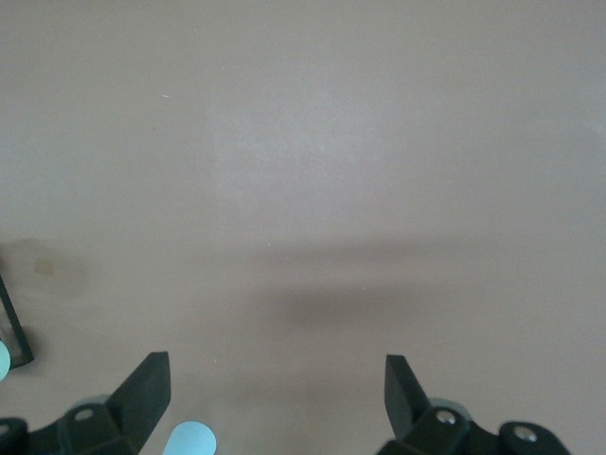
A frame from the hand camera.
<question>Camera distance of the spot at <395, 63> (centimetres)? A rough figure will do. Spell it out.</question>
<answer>fifty-one centimetres</answer>
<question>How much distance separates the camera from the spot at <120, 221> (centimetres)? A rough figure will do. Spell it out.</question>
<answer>fifty-five centimetres</answer>
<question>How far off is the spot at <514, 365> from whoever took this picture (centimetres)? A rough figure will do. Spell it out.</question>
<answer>fifty-five centimetres</answer>
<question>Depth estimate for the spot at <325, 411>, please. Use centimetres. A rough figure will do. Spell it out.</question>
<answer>fifty-seven centimetres</answer>
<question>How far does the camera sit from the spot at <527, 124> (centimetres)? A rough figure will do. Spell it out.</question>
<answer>fifty-one centimetres</answer>
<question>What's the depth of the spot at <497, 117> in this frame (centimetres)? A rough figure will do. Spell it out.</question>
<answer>fifty-one centimetres</answer>
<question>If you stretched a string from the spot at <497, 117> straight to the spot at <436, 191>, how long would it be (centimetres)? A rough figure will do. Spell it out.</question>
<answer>thirteen centimetres</answer>
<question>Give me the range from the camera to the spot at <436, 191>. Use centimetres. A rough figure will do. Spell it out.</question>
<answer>fifty-three centimetres</answer>
